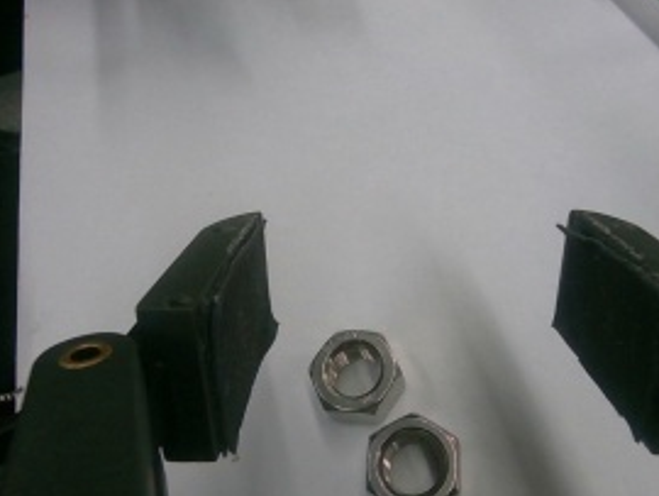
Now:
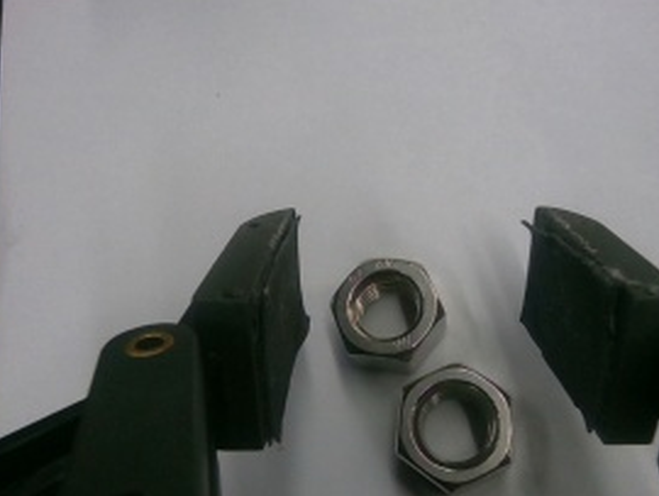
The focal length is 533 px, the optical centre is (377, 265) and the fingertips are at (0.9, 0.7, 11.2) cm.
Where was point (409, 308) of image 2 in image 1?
[374, 371]
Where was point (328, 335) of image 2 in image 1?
[308, 397]
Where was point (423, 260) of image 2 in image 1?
[388, 329]
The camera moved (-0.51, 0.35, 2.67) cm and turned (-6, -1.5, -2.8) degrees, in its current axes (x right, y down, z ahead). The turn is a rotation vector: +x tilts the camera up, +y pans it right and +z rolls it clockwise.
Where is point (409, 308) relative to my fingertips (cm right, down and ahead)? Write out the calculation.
Same point in image 1: (374, 371)
Lens distortion: small
Without the rotation = (374, 371) rotated by (6, 1.5, 2.8) degrees = (384, 314)
Parallax in x = 384 - 409 = -25 px
Pixels from centre = 384 - 377 = 7 px
Depth = (focal length × move right - pixels from centre × move ahead) / parallax = (533 × (-0.51) - 7 × 2.67) / (-25) = (-271.83 - 18.69) / (-25) = -290.52 / (-25) = 11.6 cm
Right of the camera = (x - centre x) × depth / focal length = (409 - 377) × 11.6 / 533 = 0.7 cm
Down from the camera = (y - centre y) × depth / focal length = (308 - 265) × 11.6 / 533 = 0.9 cm
From the fingertips = (right, down, depth) - fingertips = (0.7, 0.9, 11.6) - (0.9, 0.7, 11.2) = (-0.2, 0.2, 0.4) cm
Between the fingers? yes
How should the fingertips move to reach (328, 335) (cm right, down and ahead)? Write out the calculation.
Same point in image 1: (308, 397)
Lens distortion: small
Without the rotation = (308, 397) rotated by (6, 1.5, 2.8) degrees = (318, 336)
Parallax in x = 318 - 328 = -10 px
Pixels from centre = 318 - 377 = -59 px
Depth = (focal length × move right - pixels from centre × move ahead) / parallax = (533 × (-0.51) - (-59) × 2.67) / (-10) = (-271.83 - (-157.53)) / (-10) = -114.3 / (-10) = 11.4 cm
Right of the camera = (x - centre x) × depth / focal length = (328 - 377) × 11.4 / 533 = -1.0 cm
Down from the camera = (y - centre y) × depth / focal length = (335 - 265) × 11.4 / 533 = 1.5 cm
From the fingertips = (right, down, depth) - fingertips = (-1.0, 1.5, 11.4) - (0.9, 0.7, 11.2) = (-1.9, 0.8, 0.2) cm
Between the fingers? yes
